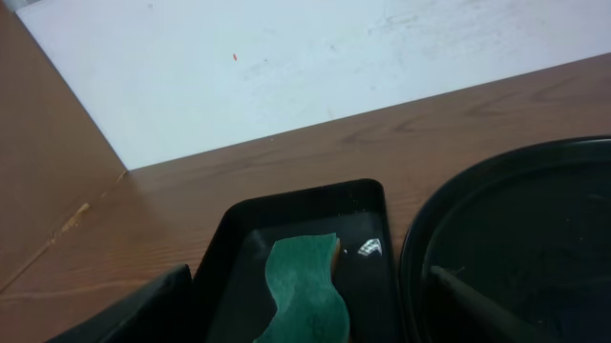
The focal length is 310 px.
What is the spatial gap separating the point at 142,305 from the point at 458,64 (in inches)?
23.70

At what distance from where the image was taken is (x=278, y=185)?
0.472 metres

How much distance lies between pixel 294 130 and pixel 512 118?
37.2 centimetres

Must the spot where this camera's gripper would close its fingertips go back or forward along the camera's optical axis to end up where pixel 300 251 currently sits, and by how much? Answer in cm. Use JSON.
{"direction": "forward", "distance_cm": 19.9}

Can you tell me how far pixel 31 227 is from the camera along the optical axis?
51.3 cm

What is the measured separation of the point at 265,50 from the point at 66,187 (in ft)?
1.496

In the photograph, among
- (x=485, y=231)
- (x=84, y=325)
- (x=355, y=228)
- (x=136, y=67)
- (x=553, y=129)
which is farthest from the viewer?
(x=136, y=67)

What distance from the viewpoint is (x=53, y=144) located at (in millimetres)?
576

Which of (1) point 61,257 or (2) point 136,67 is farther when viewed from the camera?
(2) point 136,67

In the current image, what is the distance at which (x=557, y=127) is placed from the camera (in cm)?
38.8

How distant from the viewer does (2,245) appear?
1.540 feet

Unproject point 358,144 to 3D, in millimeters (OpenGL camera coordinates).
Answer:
(82, 45, -504)

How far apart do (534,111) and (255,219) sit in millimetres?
413

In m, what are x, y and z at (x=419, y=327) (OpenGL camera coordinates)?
(0.079, -0.110, -0.217)

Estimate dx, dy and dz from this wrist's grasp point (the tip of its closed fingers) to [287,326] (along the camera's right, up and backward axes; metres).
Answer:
(-0.014, -0.083, -0.138)

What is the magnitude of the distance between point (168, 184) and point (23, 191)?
22.3 centimetres

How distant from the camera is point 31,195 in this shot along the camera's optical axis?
52.1 cm

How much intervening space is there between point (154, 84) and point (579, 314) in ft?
2.244

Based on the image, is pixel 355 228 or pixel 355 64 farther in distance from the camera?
pixel 355 64

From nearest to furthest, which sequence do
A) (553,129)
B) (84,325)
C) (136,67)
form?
(84,325)
(553,129)
(136,67)

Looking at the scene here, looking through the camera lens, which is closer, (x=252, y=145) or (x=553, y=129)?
(x=553, y=129)

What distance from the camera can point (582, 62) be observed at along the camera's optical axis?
512 mm

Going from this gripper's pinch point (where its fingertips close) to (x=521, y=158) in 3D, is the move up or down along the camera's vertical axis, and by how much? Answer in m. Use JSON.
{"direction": "up", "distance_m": 0.048}

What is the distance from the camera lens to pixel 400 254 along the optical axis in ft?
0.887

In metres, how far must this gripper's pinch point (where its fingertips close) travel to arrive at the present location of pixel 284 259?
0.205

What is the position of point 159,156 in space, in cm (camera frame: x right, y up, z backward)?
(-33.3, 3.4, -69.7)

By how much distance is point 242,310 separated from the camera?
296 millimetres
